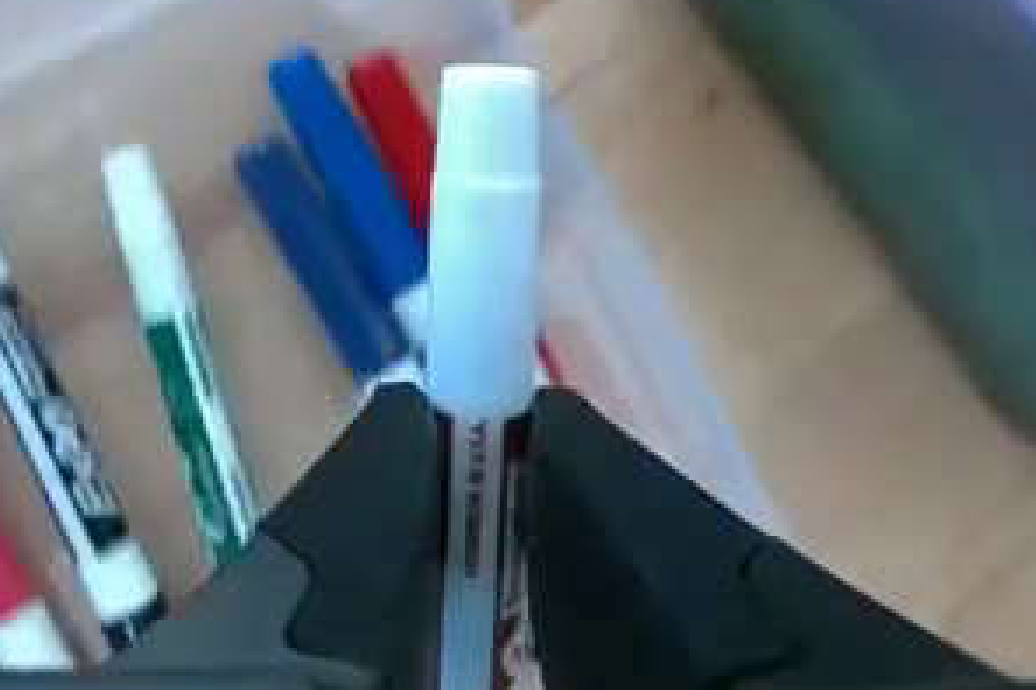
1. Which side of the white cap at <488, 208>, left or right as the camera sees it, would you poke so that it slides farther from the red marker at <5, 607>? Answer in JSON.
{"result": "left"}
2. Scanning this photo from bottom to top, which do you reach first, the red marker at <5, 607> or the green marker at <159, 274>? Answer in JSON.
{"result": "the red marker"}
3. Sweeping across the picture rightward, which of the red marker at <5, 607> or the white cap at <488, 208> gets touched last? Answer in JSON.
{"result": "the white cap"}
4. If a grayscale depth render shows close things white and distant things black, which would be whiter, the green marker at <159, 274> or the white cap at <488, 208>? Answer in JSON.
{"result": "the white cap"}
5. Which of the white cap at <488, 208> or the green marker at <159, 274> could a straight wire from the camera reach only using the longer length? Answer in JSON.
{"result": "the green marker"}
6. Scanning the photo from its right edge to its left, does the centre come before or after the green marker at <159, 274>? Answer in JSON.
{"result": "before"}
